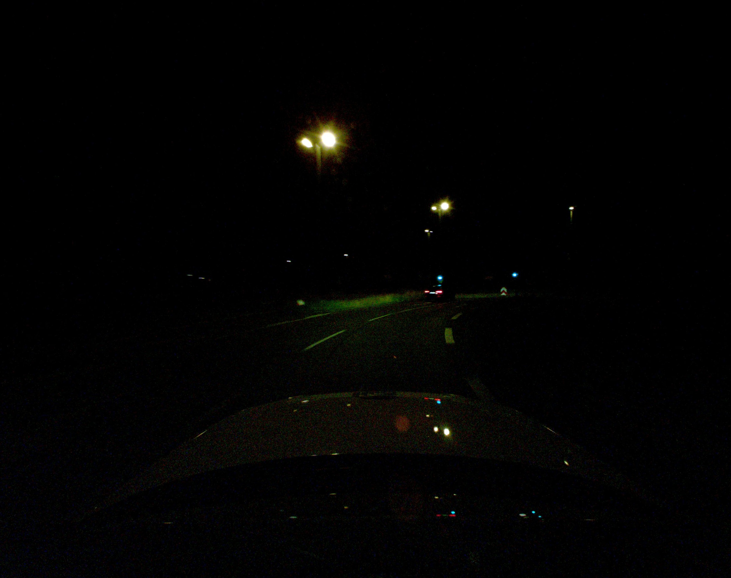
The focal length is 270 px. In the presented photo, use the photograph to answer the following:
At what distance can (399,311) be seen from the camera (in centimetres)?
1643

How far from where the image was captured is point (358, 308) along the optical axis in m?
18.5

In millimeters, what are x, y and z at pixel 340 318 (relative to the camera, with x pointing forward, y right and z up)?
(13031, -1449, -1462)

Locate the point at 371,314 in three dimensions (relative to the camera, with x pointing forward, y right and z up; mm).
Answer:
(15025, 37, -1466)

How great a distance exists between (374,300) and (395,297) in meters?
3.46

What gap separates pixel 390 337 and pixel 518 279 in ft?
173

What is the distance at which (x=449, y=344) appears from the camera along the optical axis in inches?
290

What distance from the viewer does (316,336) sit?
324 inches

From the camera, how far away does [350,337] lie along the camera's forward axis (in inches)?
324

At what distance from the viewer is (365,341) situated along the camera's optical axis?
770 cm

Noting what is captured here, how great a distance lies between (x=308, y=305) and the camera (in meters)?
16.1

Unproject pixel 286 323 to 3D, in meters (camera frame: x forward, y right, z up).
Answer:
(11.07, -3.40, -1.44)

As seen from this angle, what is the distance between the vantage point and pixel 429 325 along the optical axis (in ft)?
35.8

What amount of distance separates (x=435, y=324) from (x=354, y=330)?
364 centimetres

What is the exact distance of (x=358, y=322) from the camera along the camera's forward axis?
11.7 m

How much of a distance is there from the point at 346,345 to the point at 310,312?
941 centimetres
